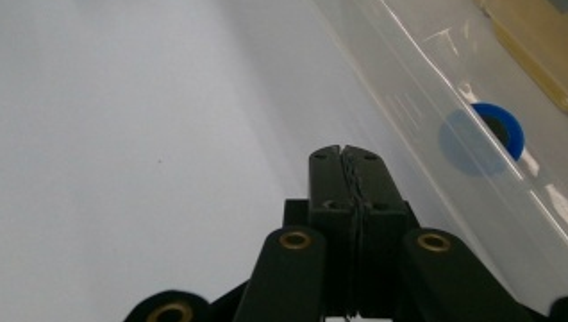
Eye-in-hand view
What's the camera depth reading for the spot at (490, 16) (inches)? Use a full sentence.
The z-distance from the camera to the spot at (490, 16) is 7.5 inches.

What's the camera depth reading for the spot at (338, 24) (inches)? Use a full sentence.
The z-distance from the camera to the spot at (338, 24) is 8.3 inches.

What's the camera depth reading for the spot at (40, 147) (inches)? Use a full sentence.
The z-distance from the camera to the spot at (40, 147) is 9.1 inches.

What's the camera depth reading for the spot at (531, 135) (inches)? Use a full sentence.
The z-distance from the camera to the spot at (531, 135) is 6.6 inches.

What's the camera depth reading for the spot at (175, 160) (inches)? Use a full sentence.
The z-distance from the camera to the spot at (175, 160) is 8.1 inches.

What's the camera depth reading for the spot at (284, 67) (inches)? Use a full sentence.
The z-distance from the camera to the spot at (284, 67) is 8.3 inches.

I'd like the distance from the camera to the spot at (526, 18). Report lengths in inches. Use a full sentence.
The depth of the spot at (526, 18) is 6.4 inches.

